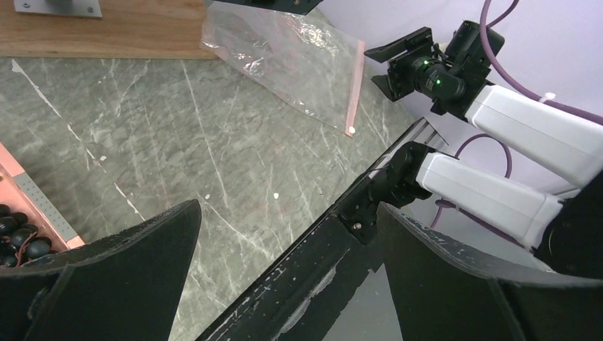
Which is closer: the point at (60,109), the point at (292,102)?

The point at (60,109).

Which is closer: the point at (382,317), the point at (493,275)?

The point at (493,275).

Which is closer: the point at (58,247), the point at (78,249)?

The point at (78,249).

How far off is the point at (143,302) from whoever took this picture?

9.6 cm.

